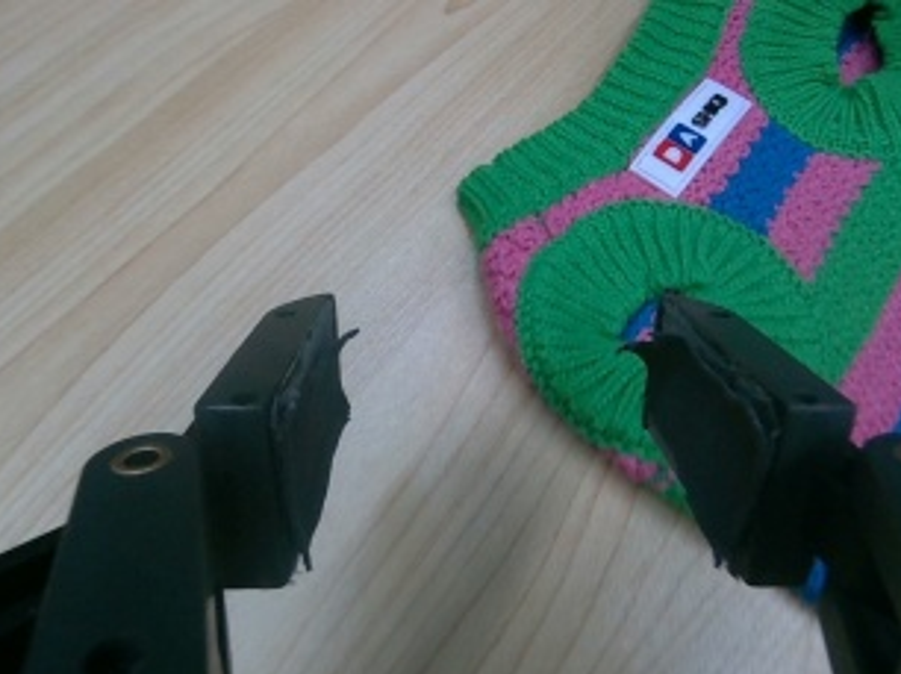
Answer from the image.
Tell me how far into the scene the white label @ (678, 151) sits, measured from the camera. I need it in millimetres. about 160mm
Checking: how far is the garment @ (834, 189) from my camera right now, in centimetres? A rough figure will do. about 16cm
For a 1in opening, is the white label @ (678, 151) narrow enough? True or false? true
